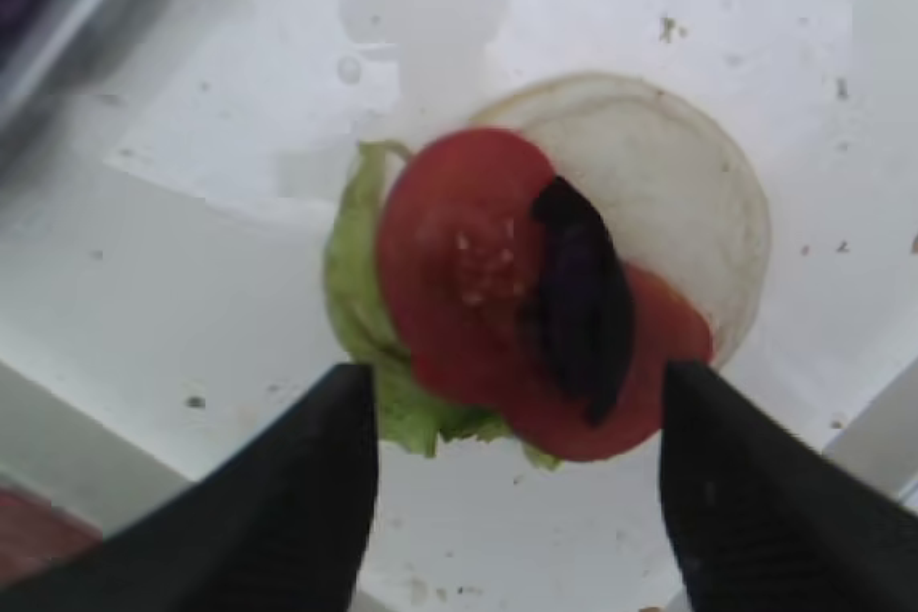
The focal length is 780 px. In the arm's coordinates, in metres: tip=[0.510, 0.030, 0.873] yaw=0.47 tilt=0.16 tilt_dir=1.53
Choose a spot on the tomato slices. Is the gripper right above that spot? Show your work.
Tomato slices: pixel (458, 267)
Where the gripper would land: (497, 300)
Offset right in the image ≈ -0.008 m
Offset up in the image ≈ 0.008 m
Image right, in the arm's axes = (cos(yaw), sin(yaw)) = (cos(0.47), sin(0.47)) = (0.892, 0.453)
Image up, in the arm's axes = (-sin(yaw), cos(yaw)) = (-0.453, 0.892)
Move = offset right × image right + offset up × image up = -0.008 × (0.892, 0.453) + 0.008 × (-0.453, 0.892) = (-0.011, 0.004) m
Target = tip + move = (0.510, 0.030) + (-0.011, 0.004) = (0.499, 0.034) m
Length of the move = √((-0.011)² + 0.004²) = 0.012 m
Lined up (within 0.02 m)? 0.012 < 0.02, so yes
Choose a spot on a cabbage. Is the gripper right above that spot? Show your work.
Cabbage: pixel (578, 299)
Where the gripper would land: (497, 300)
Offset right in the image ≈ 0.018 m
Offset up in the image ≈ 0.002 m
Image right, in the arm's axes = (cos(yaw), sin(yaw)) = (cos(0.47), sin(0.47)) = (0.892, 0.453)
Image up, in the arm's axes = (-sin(yaw), cos(yaw)) = (-0.453, 0.892)
Move = offset right × image right + offset up × image up = 0.018 × (0.892, 0.453) + 0.002 × (-0.453, 0.892) = (0.015, 0.010) m
Target = tip + move = (0.510, 0.030) + (0.015, 0.010) = (0.525, 0.040) m
Length of the move = √(0.015² + 0.010²) = 0.018 m
Lined up (within 0.02 m)? 0.018 < 0.02, so yes
